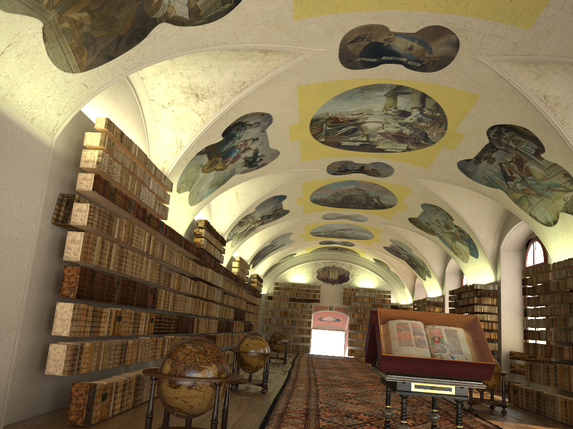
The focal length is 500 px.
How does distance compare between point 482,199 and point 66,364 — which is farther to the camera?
point 482,199

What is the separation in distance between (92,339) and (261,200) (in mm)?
10838

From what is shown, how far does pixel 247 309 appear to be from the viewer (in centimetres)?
2726

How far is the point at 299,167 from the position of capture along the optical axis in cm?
1736

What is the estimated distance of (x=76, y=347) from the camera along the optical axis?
755 cm

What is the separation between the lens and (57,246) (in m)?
8.04

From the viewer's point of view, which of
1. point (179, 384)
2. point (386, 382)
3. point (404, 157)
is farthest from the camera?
point (404, 157)

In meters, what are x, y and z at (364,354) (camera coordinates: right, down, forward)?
(5.36, 9.05, 34.33)

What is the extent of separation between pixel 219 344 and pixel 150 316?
29.6ft

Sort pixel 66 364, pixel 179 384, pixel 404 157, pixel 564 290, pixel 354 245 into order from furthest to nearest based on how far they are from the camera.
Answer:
pixel 354 245 → pixel 404 157 → pixel 564 290 → pixel 66 364 → pixel 179 384

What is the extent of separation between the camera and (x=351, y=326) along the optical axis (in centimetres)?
3522

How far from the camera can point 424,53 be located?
10378mm

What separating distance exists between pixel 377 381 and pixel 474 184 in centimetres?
765

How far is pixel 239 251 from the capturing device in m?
27.4

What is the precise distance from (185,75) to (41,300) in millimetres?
5511

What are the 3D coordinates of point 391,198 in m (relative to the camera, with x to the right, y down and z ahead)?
(4.45, -1.09, 20.93)

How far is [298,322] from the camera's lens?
35456 mm

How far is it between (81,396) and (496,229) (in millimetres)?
16196

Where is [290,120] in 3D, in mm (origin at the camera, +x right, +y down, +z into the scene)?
(113, -2802, 13413)

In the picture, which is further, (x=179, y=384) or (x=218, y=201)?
(x=218, y=201)

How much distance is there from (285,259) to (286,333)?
17.7ft

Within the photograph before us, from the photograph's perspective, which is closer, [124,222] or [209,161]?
[124,222]

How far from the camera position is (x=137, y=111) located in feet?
36.4
